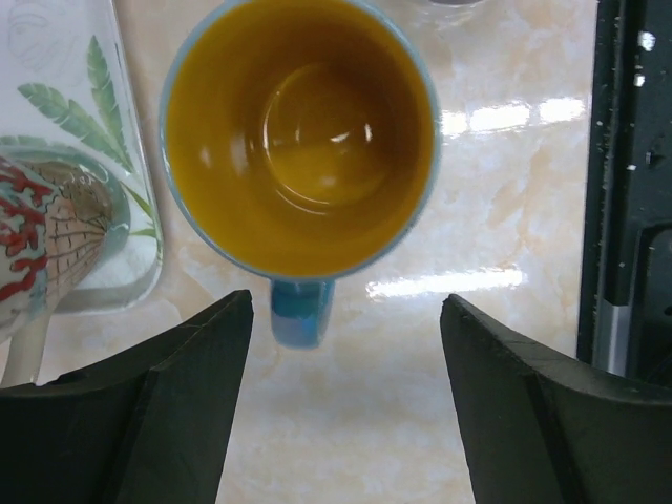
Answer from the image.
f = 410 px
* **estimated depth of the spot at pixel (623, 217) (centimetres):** 23.2
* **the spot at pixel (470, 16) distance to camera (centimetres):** 20.7
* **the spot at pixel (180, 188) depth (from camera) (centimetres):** 12.5
